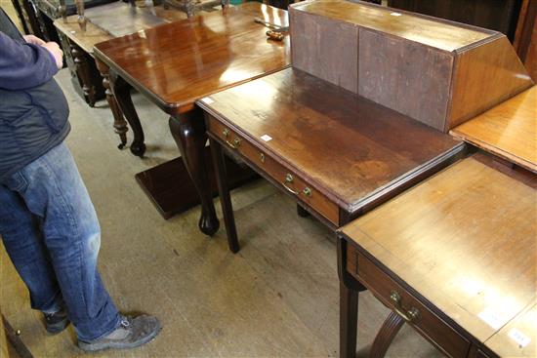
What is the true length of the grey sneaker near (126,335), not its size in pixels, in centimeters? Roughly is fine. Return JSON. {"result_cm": 30}
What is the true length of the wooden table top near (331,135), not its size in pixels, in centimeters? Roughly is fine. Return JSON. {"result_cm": 82}
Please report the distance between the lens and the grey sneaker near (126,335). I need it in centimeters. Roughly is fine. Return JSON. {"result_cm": 256}
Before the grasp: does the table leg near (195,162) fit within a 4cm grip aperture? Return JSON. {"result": false}
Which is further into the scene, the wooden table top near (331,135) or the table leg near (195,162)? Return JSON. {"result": "table leg"}
